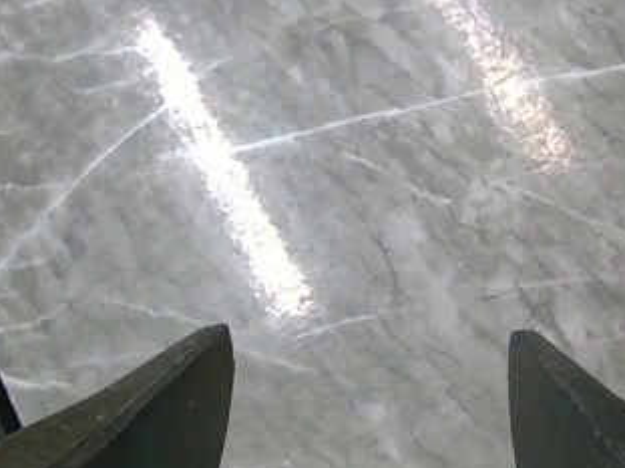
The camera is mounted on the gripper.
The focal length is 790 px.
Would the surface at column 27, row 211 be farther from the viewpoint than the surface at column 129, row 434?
Yes
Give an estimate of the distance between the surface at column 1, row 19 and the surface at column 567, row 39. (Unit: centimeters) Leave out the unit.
24.3
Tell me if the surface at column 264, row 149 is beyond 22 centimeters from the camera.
Yes
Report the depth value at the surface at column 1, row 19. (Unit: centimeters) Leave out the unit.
36.1
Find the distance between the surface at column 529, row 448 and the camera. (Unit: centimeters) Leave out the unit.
12.0
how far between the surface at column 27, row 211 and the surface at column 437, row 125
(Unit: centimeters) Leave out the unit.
17.5
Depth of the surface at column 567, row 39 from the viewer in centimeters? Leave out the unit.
28.5
